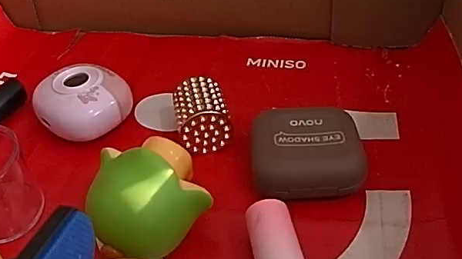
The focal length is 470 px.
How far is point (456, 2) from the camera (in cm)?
24.4
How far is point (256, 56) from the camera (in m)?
0.29
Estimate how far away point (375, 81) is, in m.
0.27
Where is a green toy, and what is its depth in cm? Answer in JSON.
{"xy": [141, 208], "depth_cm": 15.1}
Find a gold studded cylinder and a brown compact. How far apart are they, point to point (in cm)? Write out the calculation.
Gold studded cylinder: pixel (201, 111), depth ≈ 21.3 cm
Brown compact: pixel (308, 153), depth ≈ 19.3 cm
Gap across the image ≈ 5.0 cm
Depth gap = 21.3 - 19.3 = 2.0 cm
Total distance = √(gap across the image² + depth gap²) = √(5.0² + 2.0²) = 5.4 cm
